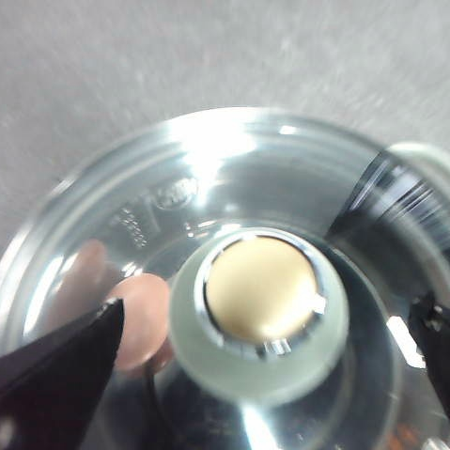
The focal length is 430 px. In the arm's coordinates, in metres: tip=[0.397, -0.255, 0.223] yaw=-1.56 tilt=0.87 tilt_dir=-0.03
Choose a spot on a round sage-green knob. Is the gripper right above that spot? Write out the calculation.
Round sage-green knob: at (258, 318)
Spot straight below the gripper: (266, 330)
Offset right in the picture ≈ -0.003 m
Offset up in the picture ≈ 0.004 m
Picture right, in the arm's axes = (cos(yaw), sin(yaw)) = (cos(-1.56), sin(-1.56)) = (0.011, -1.000)
Picture up, in the arm's axes = (-sin(yaw), cos(yaw)) = (1.000, 0.011)
Move = offset right × picture right + offset up × picture up = -0.003 × (0.011, -1.000) + 0.004 × (1.000, 0.011) = (0.004, 0.003) m
New position = tip + move = (0.397, -0.255) + (0.004, 0.003) = (0.401, -0.252) m
Length of the move = √(0.004² + 0.003²) = 0.005 m
Lined up (within 0.02 m)? 0.005 < 0.02, so yes
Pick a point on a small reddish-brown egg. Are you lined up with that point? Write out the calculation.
Small reddish-brown egg: at (145, 319)
Spot straight below the gripper: (266, 330)
Offset right in the picture ≈ -0.072 m
Offset up in the picture ≈ 0.037 m
Picture right, in the arm's axes = (cos(yaw), sin(yaw)) = (cos(-1.56), sin(-1.56)) = (0.011, -1.000)
Picture up, in the arm's axes = (-sin(yaw), cos(yaw)) = (1.000, 0.011)
Move = offset right × picture right + offset up × picture up = -0.072 × (0.011, -1.000) + 0.037 × (1.000, 0.011) = (0.036, 0.072) m
New position = tip + move = (0.397, -0.255) + (0.036, 0.072) = (0.433, -0.183) m
Length of the move = √(0.036² + 0.072²) = 0.080 m
Lined up (within 0.02 m)? 0.080 ≥ 0.02, so no
